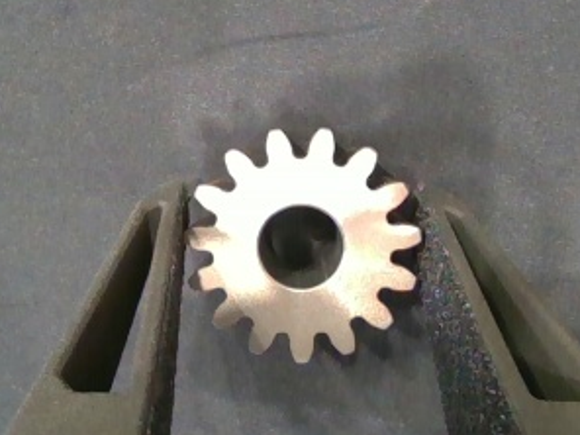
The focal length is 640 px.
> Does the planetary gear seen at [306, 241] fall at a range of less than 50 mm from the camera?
Nope.
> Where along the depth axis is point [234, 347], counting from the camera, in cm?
14 cm.
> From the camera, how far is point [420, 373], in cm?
14 cm.
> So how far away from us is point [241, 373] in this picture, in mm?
141 mm.
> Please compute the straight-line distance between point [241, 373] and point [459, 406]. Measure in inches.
2 in.
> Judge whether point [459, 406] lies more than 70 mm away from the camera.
Yep.
